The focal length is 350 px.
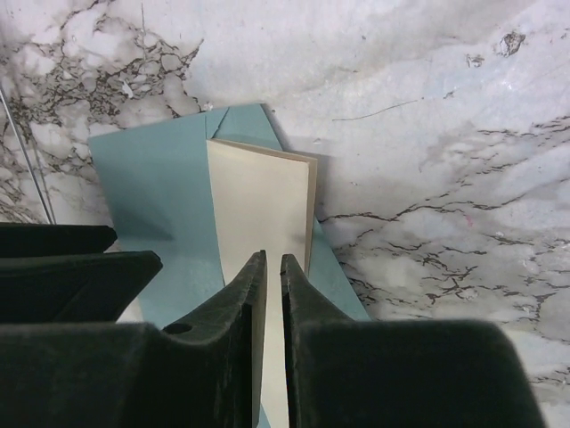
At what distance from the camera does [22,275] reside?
5.63 inches

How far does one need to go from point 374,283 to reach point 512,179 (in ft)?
0.245

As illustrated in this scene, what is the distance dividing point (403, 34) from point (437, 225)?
7.9cm

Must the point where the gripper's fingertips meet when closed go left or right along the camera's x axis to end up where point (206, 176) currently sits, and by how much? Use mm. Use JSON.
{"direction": "left", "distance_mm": 39}

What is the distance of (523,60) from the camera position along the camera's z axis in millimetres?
121

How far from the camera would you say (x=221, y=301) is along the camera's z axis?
9.4 cm

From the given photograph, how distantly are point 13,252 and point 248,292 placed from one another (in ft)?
0.564

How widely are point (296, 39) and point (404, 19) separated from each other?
0.148 ft

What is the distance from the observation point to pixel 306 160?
15.9 centimetres

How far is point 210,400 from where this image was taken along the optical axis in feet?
0.197

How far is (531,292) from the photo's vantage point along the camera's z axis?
0.144 meters

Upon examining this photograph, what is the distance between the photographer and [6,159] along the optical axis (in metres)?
0.266

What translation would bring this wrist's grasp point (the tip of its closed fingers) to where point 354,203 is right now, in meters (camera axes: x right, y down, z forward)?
(0.037, -0.025, 0.014)

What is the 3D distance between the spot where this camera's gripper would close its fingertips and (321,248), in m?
0.036

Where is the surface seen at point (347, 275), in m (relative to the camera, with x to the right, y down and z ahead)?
(0.030, 0.030, 0.176)

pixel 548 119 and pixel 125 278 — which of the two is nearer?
pixel 548 119

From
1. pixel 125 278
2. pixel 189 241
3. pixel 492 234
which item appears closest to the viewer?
pixel 492 234

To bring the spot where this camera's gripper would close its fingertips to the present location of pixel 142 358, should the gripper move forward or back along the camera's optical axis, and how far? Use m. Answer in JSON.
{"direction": "back", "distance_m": 0.110}

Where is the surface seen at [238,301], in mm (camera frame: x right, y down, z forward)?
(-13, 23, 94)

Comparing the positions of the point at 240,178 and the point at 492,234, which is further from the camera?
the point at 240,178

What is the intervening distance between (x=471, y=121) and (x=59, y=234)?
22.9 centimetres

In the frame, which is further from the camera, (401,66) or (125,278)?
(125,278)

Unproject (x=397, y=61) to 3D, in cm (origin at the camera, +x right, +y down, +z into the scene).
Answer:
(4.3, -6.1, 13.7)

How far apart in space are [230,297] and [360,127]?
0.094m

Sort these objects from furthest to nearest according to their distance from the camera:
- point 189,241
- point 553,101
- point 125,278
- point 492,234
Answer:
point 189,241 > point 125,278 > point 492,234 > point 553,101

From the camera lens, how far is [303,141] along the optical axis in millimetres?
164

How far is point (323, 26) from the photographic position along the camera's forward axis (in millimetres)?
144
